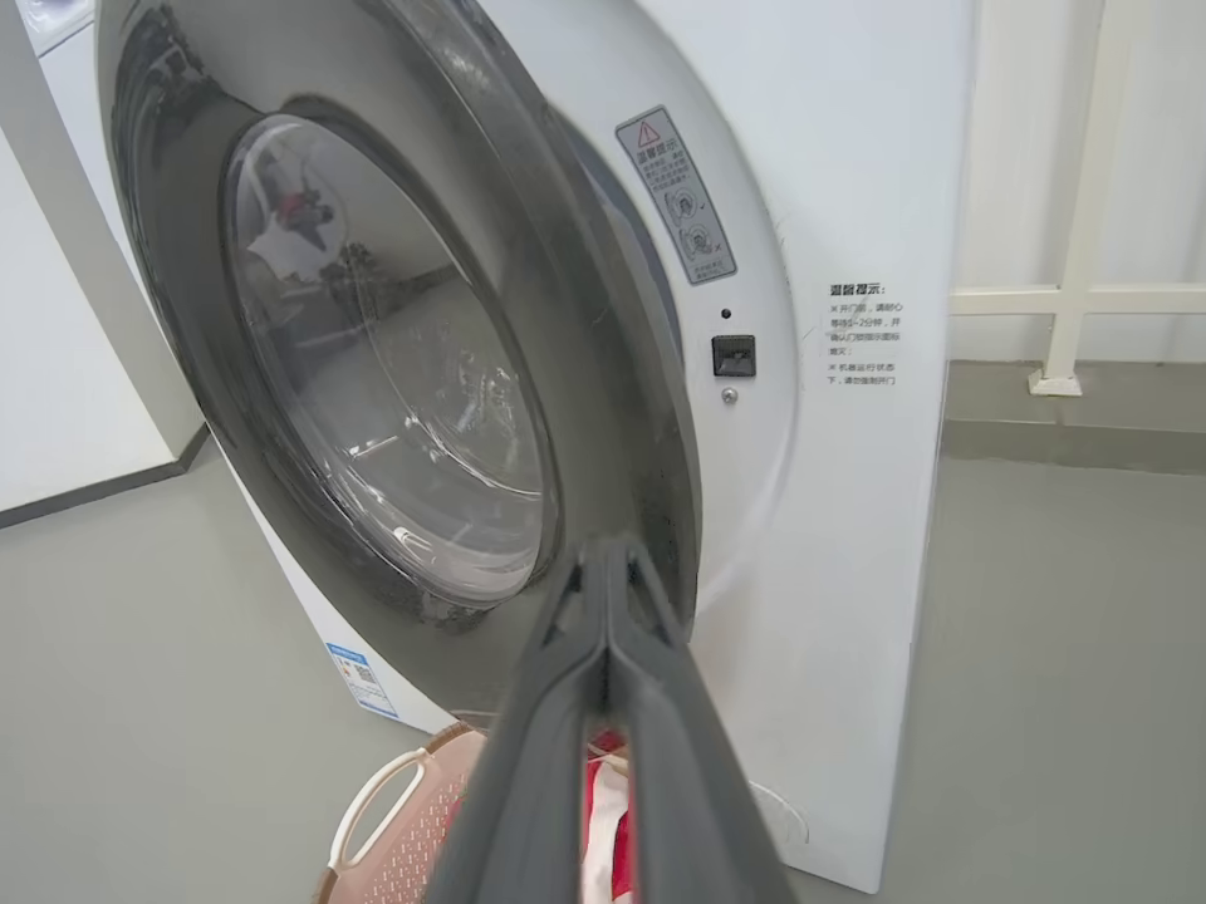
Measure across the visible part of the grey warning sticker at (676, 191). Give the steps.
Physical span: about 8.5 cm
Endpoints: (639, 117), (720, 278)
Apparent span = sqrt((720 - 639)^2 + (278 - 117)^2) = 180 px
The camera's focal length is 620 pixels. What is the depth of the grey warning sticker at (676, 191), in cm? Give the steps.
Distance from the camera = focal length * physical span / apparent span = 620 * 8.5 / 180 = 29.3 cm
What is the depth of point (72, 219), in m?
1.527
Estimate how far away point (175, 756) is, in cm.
82.0
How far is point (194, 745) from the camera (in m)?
0.834
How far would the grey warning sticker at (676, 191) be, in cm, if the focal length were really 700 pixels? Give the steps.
Distance from the camera = focal length * physical span / apparent span = 700 * 8.5 / 180 = 33.1 cm
